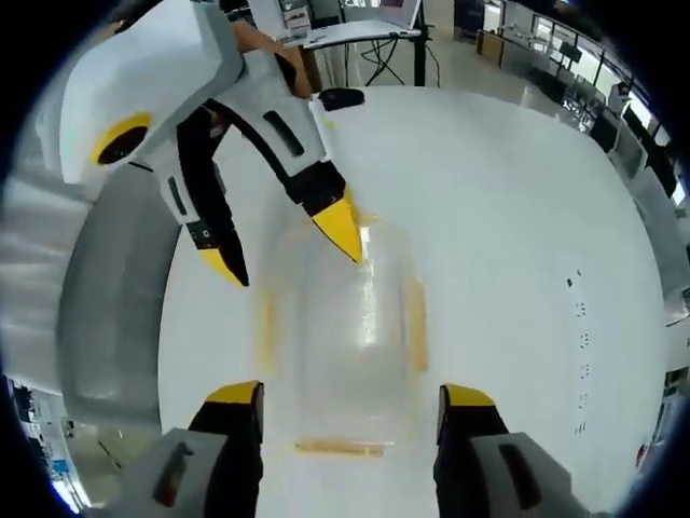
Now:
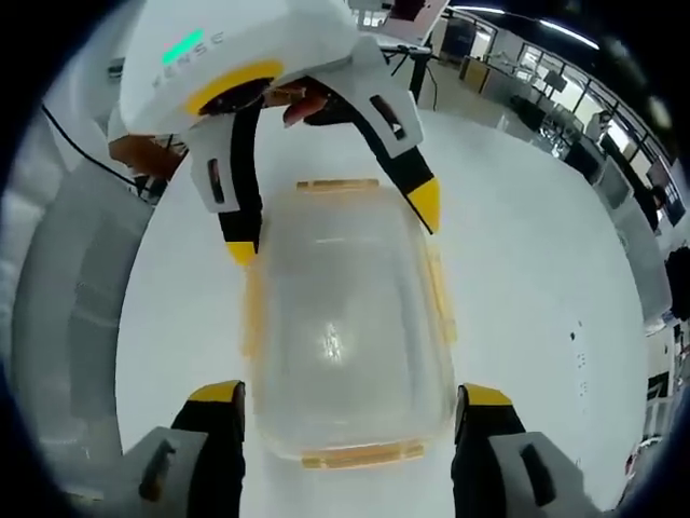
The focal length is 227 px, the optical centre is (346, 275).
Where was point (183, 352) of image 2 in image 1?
[223, 287]
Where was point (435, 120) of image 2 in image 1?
[435, 95]
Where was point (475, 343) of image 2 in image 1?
[460, 274]
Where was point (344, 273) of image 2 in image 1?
hidden
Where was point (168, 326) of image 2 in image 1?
[212, 270]
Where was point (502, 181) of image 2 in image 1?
[497, 144]
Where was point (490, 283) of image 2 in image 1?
[475, 225]
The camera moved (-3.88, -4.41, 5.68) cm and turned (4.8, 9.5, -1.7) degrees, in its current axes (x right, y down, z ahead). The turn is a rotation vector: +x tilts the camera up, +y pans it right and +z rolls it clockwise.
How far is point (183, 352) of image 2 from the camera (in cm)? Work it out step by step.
Same point in image 1: (223, 287)
Lens distortion: too large to triangulate
Estimated depth ≈ 17.0 cm
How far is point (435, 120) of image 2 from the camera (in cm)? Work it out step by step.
Same point in image 1: (435, 95)
Lens distortion: too large to triangulate
Estimated depth ≈ 36.6 cm
